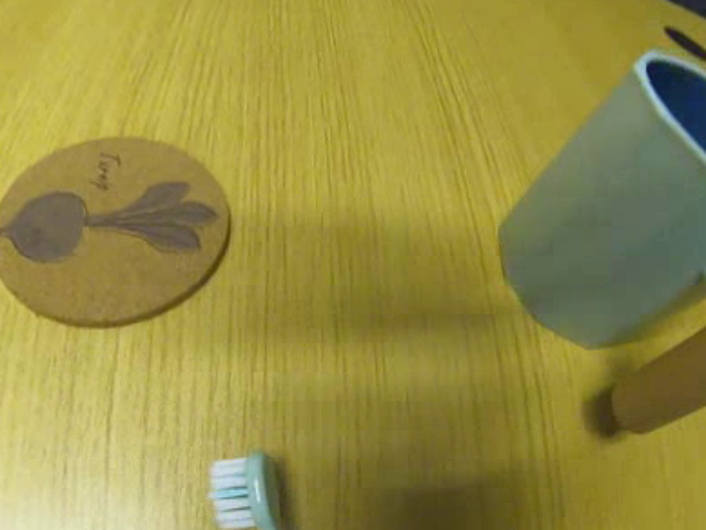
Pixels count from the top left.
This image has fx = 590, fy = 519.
Prompt: If I'm looking through this camera, how far away is the point at (565,409)? I need it in meters. Just the number.
Response: 0.199

Prompt: Depth reading at the point at (115,512)? I need it in meters. Just the number.
Response: 0.140

Prompt: Between the point at (632,26) and the point at (82,382), how far is it? I need it in meters. Just the number.
Response: 0.510

Prompt: Say the depth of the point at (632,26). I need it in meters. Just the number.
Response: 0.428

